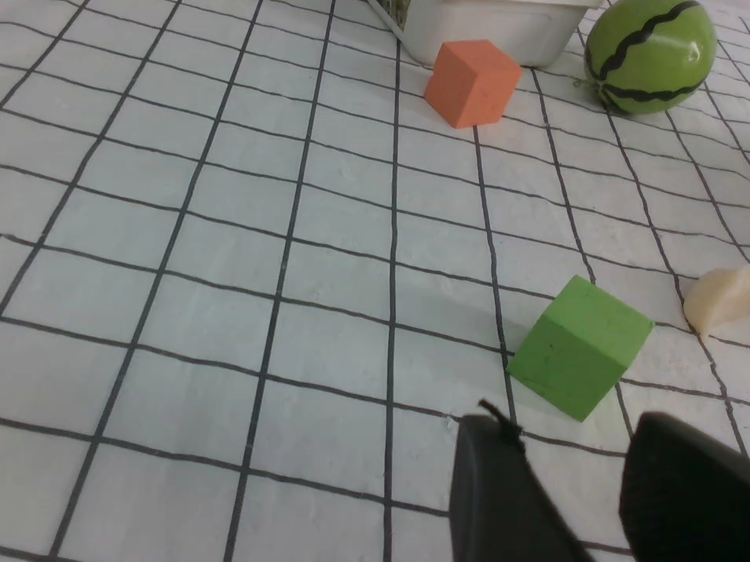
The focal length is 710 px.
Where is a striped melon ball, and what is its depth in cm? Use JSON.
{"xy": [650, 53], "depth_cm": 42.1}
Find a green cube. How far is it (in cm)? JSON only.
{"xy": [579, 345], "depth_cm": 25.3}
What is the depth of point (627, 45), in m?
0.43
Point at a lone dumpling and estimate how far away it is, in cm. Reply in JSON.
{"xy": [732, 294], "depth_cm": 33.0}
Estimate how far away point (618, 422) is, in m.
0.28
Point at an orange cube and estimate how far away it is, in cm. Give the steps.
Location: (472, 82)
Edges: (450, 126), (490, 42)
Span in pixels = √((490 - 450)² + (126 - 42)²) = 93 px
Actual span ≈ 5.4 cm
Depth = focal length × actual span / span in pixels = 710 × 5.4 / 93 = 41.2 cm
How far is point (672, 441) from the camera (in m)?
0.10
